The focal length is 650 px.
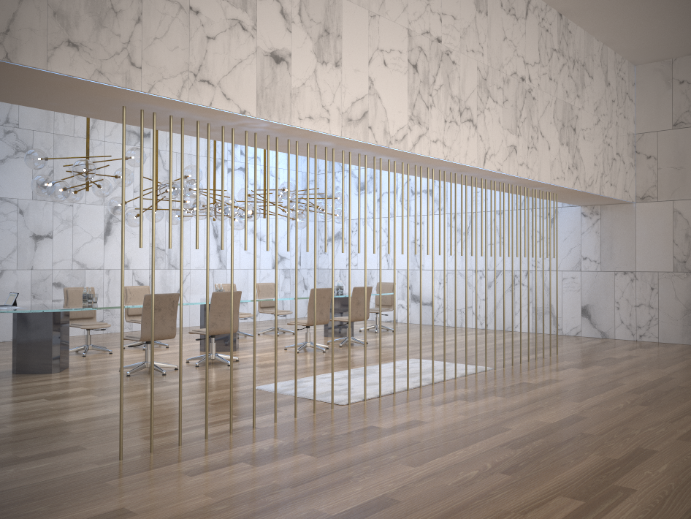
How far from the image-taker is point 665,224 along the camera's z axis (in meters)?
11.4

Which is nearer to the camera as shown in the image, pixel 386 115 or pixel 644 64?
pixel 386 115

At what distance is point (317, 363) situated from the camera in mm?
8886

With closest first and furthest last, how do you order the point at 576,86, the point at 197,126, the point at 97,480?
the point at 97,480, the point at 197,126, the point at 576,86

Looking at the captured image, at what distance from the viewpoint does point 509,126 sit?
8.18 metres

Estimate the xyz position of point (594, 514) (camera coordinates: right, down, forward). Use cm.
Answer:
(136, 138, 354)

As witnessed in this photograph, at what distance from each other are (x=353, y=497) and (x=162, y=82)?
297 cm

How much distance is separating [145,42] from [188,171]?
4.89m

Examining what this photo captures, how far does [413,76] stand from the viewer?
6.62 meters

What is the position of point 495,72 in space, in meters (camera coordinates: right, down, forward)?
(1.84, -2.28, 7.91)

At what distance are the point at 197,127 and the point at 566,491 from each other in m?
3.59

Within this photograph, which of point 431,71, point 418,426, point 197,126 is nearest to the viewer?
point 197,126

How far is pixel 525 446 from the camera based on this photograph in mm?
4847

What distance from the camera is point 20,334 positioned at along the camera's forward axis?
794cm

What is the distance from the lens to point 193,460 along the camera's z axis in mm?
4477

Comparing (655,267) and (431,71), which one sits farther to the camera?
(655,267)

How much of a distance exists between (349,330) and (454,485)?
8.12 ft

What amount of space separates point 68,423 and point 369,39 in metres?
4.36

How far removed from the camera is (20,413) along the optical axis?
19.2 ft

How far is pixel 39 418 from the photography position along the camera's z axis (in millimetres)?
5659

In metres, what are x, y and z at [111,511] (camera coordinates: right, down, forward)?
(-1.28, 1.38, 3.54)

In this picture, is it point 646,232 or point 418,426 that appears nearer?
point 418,426

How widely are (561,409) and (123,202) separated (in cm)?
432
